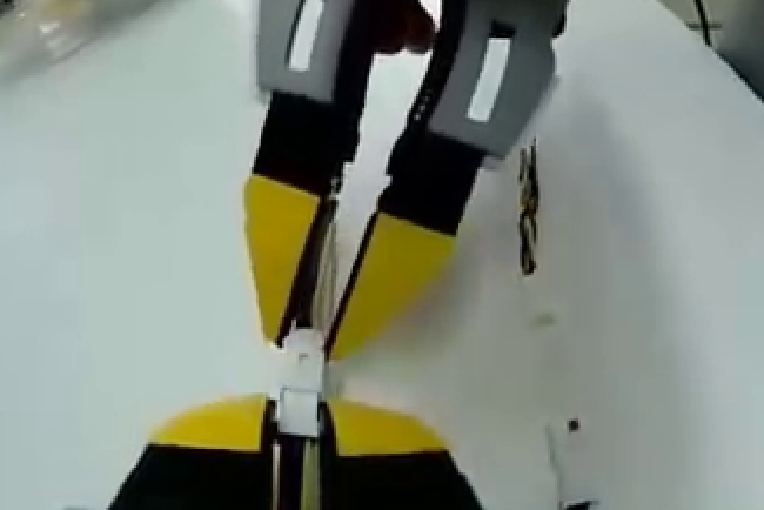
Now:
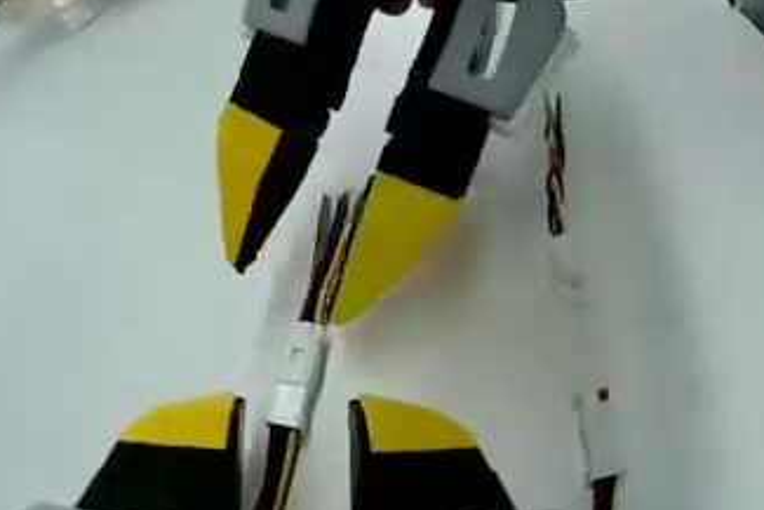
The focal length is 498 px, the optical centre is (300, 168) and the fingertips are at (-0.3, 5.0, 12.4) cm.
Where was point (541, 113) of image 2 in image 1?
[520, 152]
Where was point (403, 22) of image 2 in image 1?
[395, 61]
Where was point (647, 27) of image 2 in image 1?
[625, 65]
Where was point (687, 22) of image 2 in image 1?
[664, 60]
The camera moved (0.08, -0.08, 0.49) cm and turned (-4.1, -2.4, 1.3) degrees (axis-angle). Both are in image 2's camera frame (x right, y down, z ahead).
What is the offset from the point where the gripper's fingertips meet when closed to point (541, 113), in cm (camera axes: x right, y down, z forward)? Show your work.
Same point in image 1: (520, 152)
Lens distortion: too large to triangulate
Depth by eye ≈ 19.3 cm
Right of the camera ≈ 10.3 cm
Down from the camera ≈ -2.3 cm
Offset = (right, down, depth) − fingertips = (10.3, -2.3, 19.3) − (-0.3, 5.0, 12.4) = (10.6, -7.3, 6.9) cm
Would closing now pinch that exact spot? no
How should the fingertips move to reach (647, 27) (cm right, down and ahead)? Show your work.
Same point in image 1: (625, 65)
Lens distortion: too large to triangulate
Depth by eye ≈ 21.1 cm
Right of the camera ≈ 18.7 cm
Down from the camera ≈ -7.6 cm
Offset = (right, down, depth) − fingertips = (18.7, -7.6, 21.1) − (-0.3, 5.0, 12.4) = (19.0, -12.6, 8.7) cm
Would closing now pinch that exact spot? no
